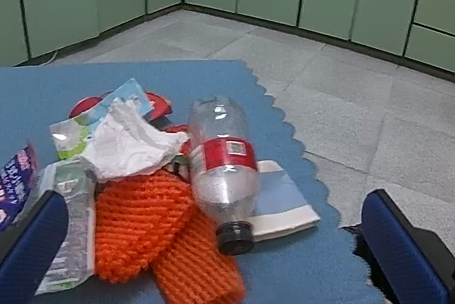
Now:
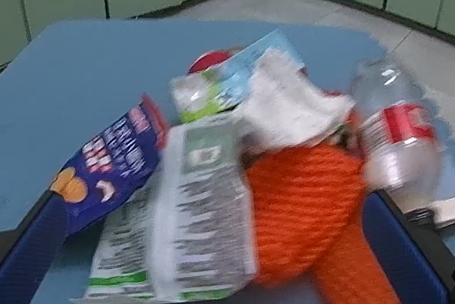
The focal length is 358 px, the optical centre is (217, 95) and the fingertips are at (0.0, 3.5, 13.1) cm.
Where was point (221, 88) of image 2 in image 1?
[90, 130]
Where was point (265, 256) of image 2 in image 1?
[102, 259]
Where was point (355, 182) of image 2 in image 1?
[182, 202]
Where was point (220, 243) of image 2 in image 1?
[71, 249]
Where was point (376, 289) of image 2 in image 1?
[197, 286]
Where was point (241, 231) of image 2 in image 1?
[85, 241]
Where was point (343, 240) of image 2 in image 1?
[175, 248]
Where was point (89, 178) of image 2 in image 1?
out of view
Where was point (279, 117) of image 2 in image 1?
[118, 154]
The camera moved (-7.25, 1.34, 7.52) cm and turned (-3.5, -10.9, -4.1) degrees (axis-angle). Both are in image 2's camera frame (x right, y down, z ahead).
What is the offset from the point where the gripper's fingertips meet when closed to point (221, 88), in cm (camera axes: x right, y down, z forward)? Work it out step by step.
Same point in image 1: (90, 130)
Lens distortion: too large to triangulate
Depth ~ 32.1 cm
Right of the camera = (x - centre x) * depth / focal length = (221 - 217) * 32.1 / 358 = 0.4 cm
Down from the camera = (y - centre y) * depth / focal length = (88 - 95) * 32.1 / 358 = -0.6 cm
Offset = (right, down, depth) - fingertips = (0.4, -0.6, 32.1) - (0.0, 3.5, 13.1) = (0.4, -4.1, 19.0) cm
Between the fingers? no
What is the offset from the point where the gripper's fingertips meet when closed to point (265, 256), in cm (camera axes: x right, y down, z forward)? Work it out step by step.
Same point in image 1: (102, 259)
Lens distortion: too large to triangulate
Depth ~ 18.0 cm
Right of the camera ~ 2.6 cm
Down from the camera ~ 8.8 cm
Offset = (right, down, depth) - fingertips = (2.6, 8.8, 18.0) - (0.0, 3.5, 13.1) = (2.6, 5.3, 4.9) cm
Between the fingers? no
